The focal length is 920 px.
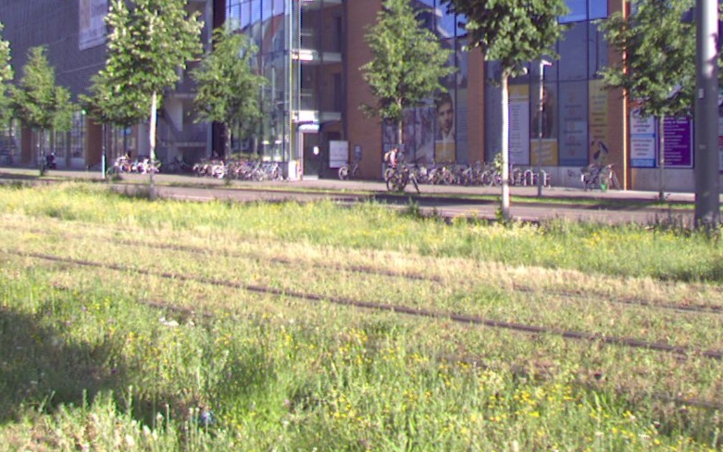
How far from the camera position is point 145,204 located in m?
24.3

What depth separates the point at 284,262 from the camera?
13.3 metres

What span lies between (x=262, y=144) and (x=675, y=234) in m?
37.2

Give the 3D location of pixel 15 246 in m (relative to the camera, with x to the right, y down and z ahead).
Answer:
(-5.90, 0.33, 15.92)

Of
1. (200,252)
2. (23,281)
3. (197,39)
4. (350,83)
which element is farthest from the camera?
(350,83)

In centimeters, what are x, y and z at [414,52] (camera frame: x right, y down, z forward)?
(190, -611, 3301)

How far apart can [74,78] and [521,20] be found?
6256 cm

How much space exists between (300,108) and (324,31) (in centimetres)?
572

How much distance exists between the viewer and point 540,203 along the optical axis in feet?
94.4

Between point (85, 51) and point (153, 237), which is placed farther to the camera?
point (85, 51)

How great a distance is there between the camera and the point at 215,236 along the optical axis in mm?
17323

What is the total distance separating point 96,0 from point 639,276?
61.8 meters

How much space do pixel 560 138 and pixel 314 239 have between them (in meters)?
24.1

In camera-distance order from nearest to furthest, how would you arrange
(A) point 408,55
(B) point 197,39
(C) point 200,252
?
(C) point 200,252, (B) point 197,39, (A) point 408,55

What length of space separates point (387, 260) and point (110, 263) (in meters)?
4.04

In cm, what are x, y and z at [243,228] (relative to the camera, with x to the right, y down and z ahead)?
(-224, 3, 1773)

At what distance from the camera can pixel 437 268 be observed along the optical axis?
12583 mm

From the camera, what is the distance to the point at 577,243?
14729 mm

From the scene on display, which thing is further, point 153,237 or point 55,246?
point 153,237

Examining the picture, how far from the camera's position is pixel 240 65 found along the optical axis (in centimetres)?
4039

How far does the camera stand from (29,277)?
1211 cm

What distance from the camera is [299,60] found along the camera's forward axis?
48.5 m

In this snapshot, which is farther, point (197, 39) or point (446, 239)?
point (197, 39)
